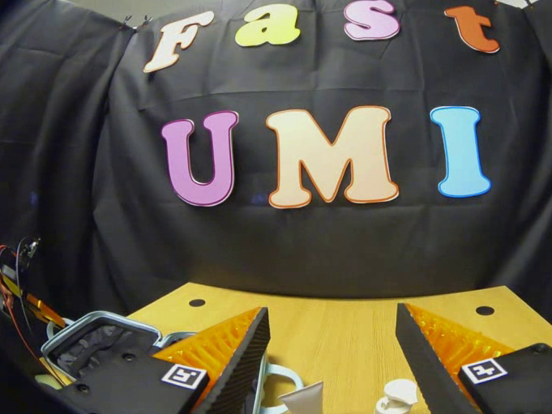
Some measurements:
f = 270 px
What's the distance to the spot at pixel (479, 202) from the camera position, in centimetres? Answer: The camera is 57.3 cm from the spot at pixel (479, 202).
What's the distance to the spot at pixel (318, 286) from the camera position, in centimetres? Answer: The camera is 77.1 cm from the spot at pixel (318, 286).
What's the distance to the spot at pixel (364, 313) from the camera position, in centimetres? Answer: The camera is 64.9 cm from the spot at pixel (364, 313).
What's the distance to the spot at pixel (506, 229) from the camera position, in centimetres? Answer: The camera is 55.3 cm from the spot at pixel (506, 229).
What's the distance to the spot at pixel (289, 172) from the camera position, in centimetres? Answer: The camera is 73.4 cm from the spot at pixel (289, 172).
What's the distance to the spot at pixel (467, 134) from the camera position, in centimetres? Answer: The camera is 57.2 cm from the spot at pixel (467, 134).
